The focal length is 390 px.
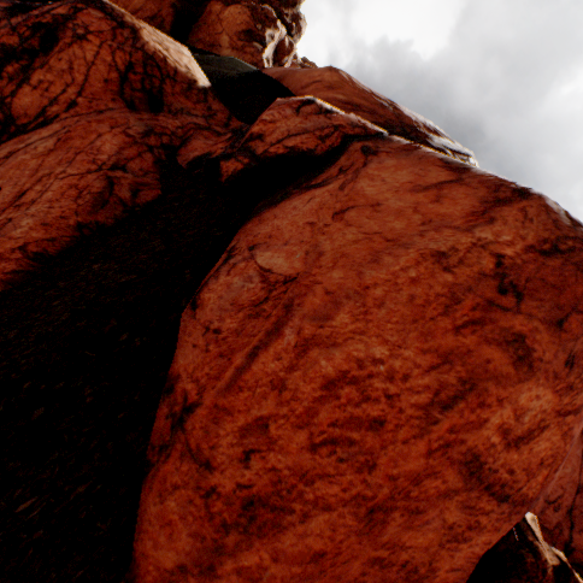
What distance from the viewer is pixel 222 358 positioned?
3484 mm

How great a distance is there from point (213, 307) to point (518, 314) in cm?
279

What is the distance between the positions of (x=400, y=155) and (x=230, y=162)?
248 centimetres

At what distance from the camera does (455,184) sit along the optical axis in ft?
12.1

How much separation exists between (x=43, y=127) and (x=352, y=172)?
202 inches

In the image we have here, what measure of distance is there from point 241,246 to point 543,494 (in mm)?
4158

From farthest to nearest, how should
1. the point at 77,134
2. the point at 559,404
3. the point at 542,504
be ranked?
the point at 542,504
the point at 77,134
the point at 559,404

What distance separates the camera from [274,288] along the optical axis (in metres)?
3.60

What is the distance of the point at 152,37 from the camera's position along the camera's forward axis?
7424mm

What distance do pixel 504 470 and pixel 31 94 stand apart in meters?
8.42

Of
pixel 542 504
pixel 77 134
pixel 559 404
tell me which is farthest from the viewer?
pixel 542 504

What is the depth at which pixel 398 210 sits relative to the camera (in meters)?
3.69

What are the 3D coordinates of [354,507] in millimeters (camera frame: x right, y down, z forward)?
(462, 1557, 2736)

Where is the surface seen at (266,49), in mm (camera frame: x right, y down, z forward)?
(-1039, -10779, 17428)

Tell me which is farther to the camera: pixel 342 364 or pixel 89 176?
pixel 89 176

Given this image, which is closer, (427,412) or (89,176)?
(427,412)

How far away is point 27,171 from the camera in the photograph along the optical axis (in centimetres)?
587

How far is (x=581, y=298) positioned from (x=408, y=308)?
4.53 ft

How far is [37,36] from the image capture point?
22.9ft

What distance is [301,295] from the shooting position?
3322 millimetres

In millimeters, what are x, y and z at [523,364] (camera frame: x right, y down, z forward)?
(1789, 561, 2820)

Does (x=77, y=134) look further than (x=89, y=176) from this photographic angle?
Yes

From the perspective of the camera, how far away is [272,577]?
2.77 m
